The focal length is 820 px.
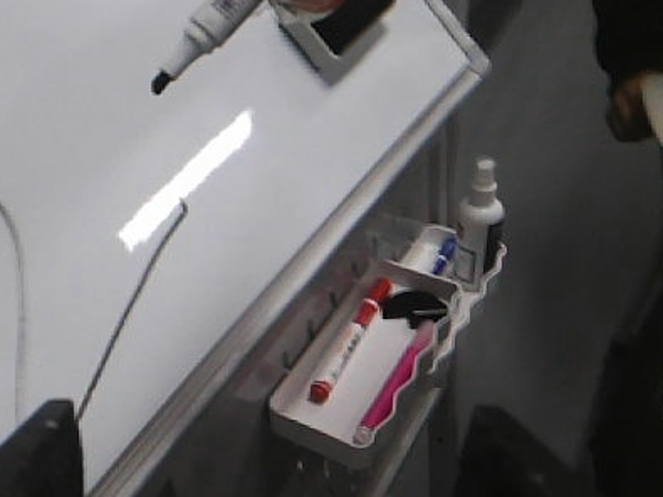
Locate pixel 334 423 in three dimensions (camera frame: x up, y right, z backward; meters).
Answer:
(-0.129, 0.002, -0.616)

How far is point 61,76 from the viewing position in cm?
45.3

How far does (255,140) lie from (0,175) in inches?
6.91

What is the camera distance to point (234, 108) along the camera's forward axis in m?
0.53

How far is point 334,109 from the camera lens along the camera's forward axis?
596mm

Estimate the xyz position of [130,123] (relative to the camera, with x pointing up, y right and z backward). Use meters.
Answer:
(0.073, -0.117, -0.474)

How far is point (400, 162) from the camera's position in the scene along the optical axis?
619mm

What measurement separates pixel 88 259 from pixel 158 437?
0.10m

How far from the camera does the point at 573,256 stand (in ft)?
5.82

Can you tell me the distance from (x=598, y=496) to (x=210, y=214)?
1.353 ft

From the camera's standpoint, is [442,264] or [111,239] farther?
[442,264]

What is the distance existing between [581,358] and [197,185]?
1.24 metres

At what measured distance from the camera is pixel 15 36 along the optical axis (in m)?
0.44

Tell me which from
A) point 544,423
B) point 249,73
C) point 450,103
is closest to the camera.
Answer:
point 249,73

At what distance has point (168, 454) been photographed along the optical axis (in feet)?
1.35

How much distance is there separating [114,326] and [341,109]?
0.26 m

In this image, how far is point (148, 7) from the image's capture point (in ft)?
1.68

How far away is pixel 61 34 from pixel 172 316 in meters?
0.17

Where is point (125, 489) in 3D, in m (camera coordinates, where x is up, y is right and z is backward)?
(-0.114, -0.098, -0.392)

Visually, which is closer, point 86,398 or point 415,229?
point 86,398

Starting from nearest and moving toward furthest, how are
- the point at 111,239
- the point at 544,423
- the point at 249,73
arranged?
the point at 111,239 < the point at 249,73 < the point at 544,423

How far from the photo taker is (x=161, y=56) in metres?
0.51

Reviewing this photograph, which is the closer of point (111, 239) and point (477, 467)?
point (477, 467)
